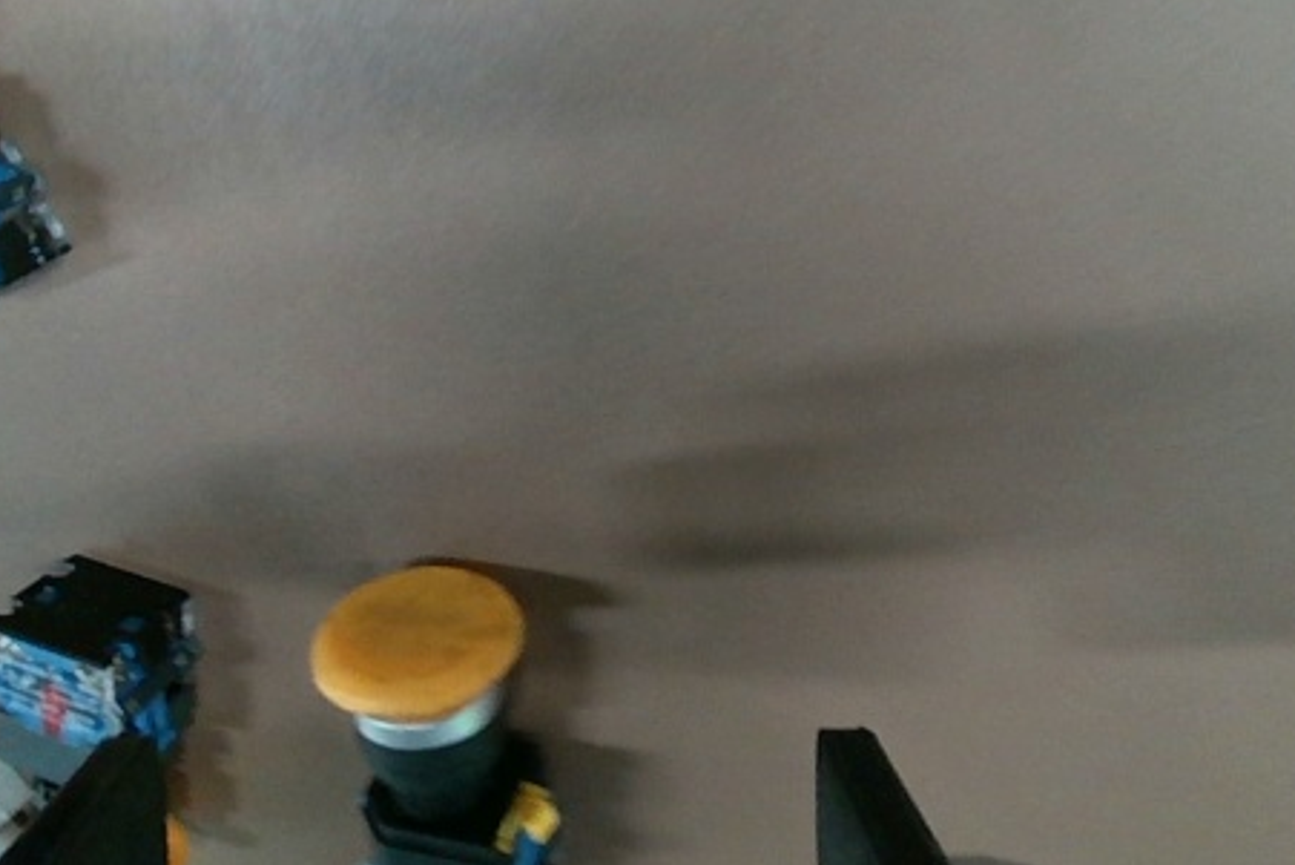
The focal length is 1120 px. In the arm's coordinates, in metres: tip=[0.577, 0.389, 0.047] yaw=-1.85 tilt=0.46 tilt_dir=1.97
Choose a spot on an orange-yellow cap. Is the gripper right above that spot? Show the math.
Orange-yellow cap: pixel (420, 645)
Where the gripper would land: (602, 565)
Gap right in the image: about -0.025 m
Gap up in the image: about -0.007 m
Image right, in the arm's axes = (cos(yaw), sin(yaw)) = (cos(-1.85), sin(-1.85)) = (-0.276, -0.961)
Image up, in the arm's axes = (-sin(yaw), cos(yaw)) = (0.961, -0.276)
Move = gap right * image right + gap up * image up = -0.025 * (-0.276, -0.961) + (-0.007) * (0.961, -0.276) = (0.000, 0.026) m
Goal = tip + move = (0.577, 0.389) + (0.000, 0.026) = (0.577, 0.415) m
Distance to move = sqrt(0.000^2 + 0.026^2) = 0.026 m
Lined up (within 0.02 m)? 0.026 >= 0.02, so no
